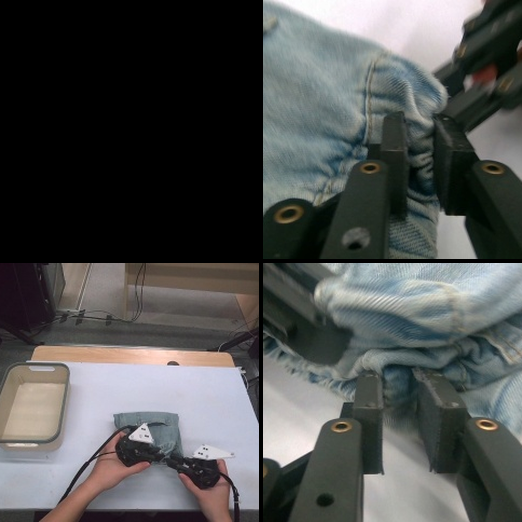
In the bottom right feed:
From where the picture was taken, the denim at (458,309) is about 4in away.
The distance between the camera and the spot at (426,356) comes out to 4in.
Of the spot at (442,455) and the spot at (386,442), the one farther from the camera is the spot at (386,442).
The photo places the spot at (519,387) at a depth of 4in.
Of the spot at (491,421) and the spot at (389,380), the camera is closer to the spot at (491,421).
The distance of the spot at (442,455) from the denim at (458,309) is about 2in.
